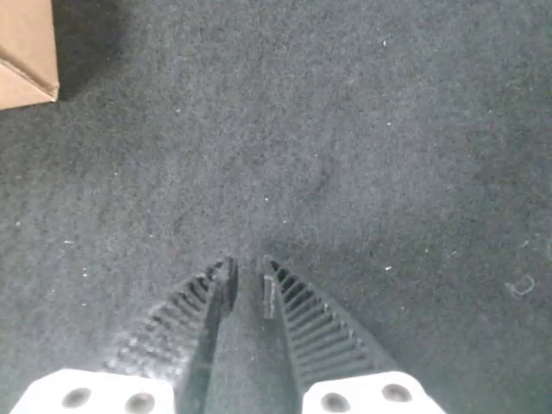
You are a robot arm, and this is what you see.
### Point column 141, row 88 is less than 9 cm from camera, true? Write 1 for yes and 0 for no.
0

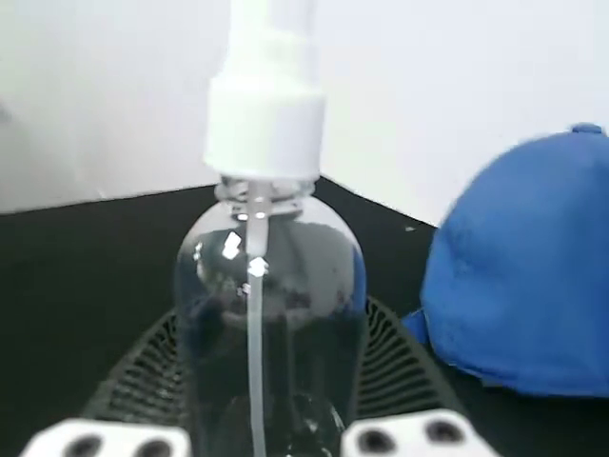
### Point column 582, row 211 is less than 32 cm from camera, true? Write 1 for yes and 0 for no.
1

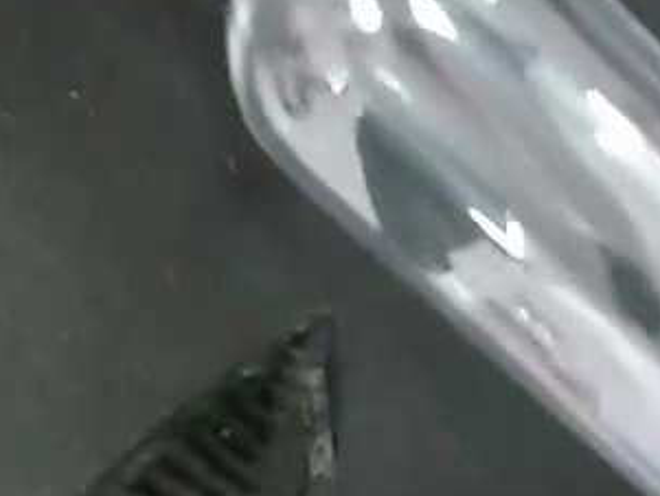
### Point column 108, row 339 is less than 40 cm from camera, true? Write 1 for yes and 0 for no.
1

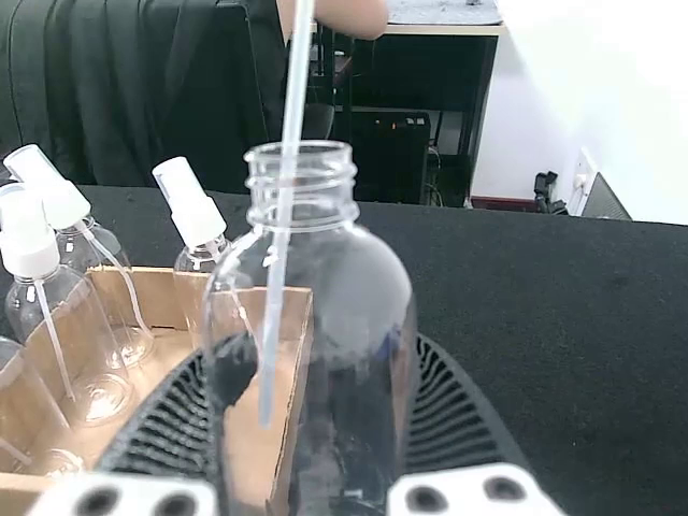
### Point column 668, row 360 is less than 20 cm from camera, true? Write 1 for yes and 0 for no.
0

